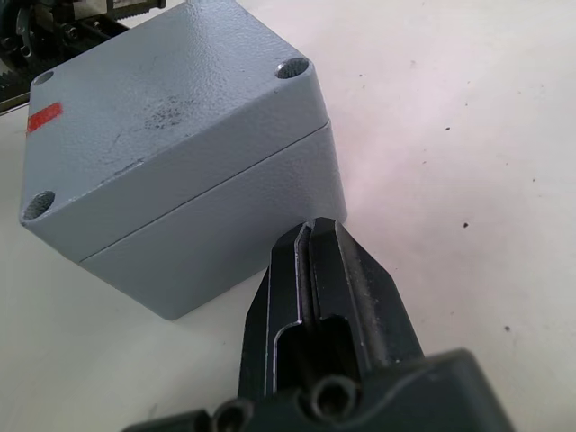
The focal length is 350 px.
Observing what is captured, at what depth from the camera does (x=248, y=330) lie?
0.241ft

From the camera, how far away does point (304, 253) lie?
0.287ft

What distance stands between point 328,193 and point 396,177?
41 mm

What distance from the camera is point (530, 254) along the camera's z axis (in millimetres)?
104

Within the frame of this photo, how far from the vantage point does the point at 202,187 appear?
78 millimetres

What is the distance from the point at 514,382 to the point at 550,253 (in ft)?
0.137

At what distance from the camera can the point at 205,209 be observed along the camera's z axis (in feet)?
0.267

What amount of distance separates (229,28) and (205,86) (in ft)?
0.089

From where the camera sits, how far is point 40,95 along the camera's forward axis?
0.333ft

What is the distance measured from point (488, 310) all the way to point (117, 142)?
0.334 ft

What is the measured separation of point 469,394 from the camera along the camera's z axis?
44 millimetres

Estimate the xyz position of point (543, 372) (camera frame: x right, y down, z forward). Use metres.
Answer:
(0.062, 0.039, 0.086)

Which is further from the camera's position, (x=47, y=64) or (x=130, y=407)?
(x=47, y=64)

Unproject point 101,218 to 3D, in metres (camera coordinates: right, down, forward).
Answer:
(-0.039, 0.001, 0.072)

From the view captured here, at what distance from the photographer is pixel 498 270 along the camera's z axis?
10.2 cm

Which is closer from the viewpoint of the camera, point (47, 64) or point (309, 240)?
point (309, 240)

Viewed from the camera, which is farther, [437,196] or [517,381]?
[437,196]
